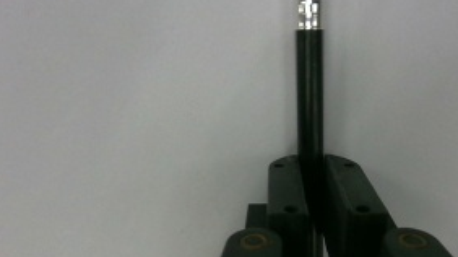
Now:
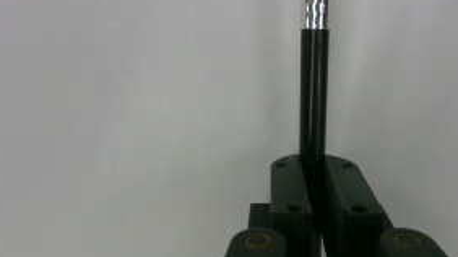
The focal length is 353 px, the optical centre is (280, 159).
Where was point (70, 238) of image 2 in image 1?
[72, 235]
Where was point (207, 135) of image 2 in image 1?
[210, 124]
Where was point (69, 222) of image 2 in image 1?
[68, 218]
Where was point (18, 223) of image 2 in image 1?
[16, 221]
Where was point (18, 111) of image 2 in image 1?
[0, 102]
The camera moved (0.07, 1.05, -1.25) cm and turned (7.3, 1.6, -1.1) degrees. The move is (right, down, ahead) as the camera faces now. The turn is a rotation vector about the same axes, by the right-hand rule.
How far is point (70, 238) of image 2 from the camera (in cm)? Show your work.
Match in image 1: (72, 235)
Lens distortion: small
Without the rotation = (72, 235) rotated by (-7.3, -1.6, 1.1) degrees = (49, 281)
Disparity in y = 281 − 238 = 43 px
Pixels from centre = 281 − 159 = 122 px
Depth = (focal length × move down − pixels from centre × move ahead) ÷ disparity = (353 × 1.05 − 122 × (-1.25)) ÷ 43 = (370.65 − (-152.5)) ÷ 43 = 523.15 ÷ 43 = 12.2 cm
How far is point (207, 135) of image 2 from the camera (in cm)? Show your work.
Match in image 1: (210, 124)
Lens distortion: small
Without the rotation = (210, 124) rotated by (-7.3, -1.6, 1.1) degrees = (200, 168)
Disparity in y = 168 − 135 = 33 px
Pixels from centre = 168 − 159 = 9 px
Depth = (focal length × move down − pixels from centre × move ahead) ÷ disparity = (353 × 1.05 − 9 × (-1.25)) ÷ 33 = (370.65 − (-11.25)) ÷ 33 = 381.9 ÷ 33 = 11.6 cm
